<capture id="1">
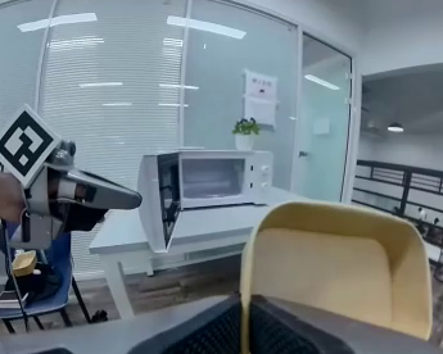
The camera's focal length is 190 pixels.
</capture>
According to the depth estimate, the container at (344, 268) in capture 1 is 13 centimetres from the camera.
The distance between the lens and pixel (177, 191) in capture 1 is 74 centimetres.
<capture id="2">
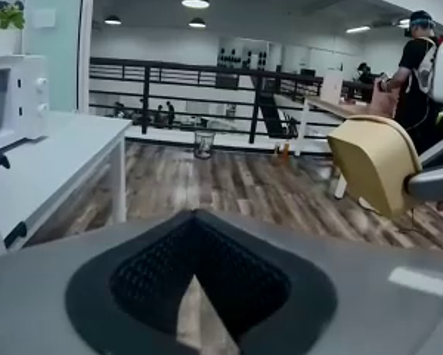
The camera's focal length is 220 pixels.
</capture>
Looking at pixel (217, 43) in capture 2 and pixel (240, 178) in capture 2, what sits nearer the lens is pixel (240, 178) in capture 2.
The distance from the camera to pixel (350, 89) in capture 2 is 286 centimetres.
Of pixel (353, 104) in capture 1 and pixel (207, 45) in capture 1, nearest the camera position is pixel (207, 45) in capture 1.
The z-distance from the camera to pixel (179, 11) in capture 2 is 319 centimetres.
